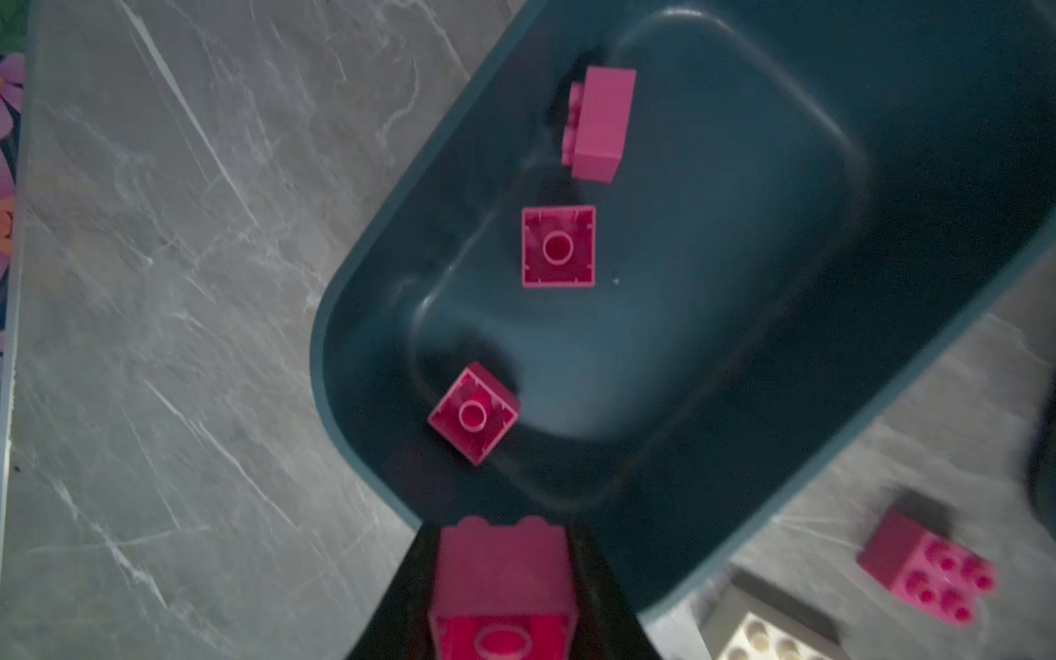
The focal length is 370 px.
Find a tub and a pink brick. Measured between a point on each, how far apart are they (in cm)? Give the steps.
Tub: at (743, 229), depth ~ 17.2 cm
Pink brick: at (502, 594), depth ~ 7.2 cm
Offset across the image ~ 14.4 cm
Depth offset = 17.2 - 7.2 = 10.0 cm
Distance = sqrt(offset across the image**2 + depth offset**2) = sqrt(14.4**2 + 10.0**2) = 17.5 cm
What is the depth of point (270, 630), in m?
0.224
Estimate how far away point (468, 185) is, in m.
0.158
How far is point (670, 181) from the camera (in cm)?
17.4
